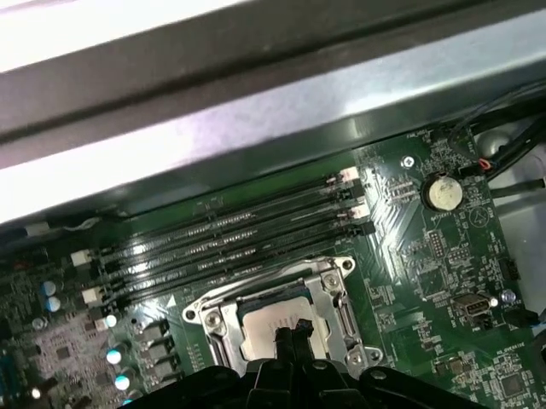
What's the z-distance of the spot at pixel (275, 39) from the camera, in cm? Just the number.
4.5
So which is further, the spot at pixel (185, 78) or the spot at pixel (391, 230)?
spot at pixel (391, 230)
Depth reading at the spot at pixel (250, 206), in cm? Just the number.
19.4
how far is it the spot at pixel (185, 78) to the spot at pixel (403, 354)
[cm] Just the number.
20.7
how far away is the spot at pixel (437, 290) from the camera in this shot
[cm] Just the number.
20.1
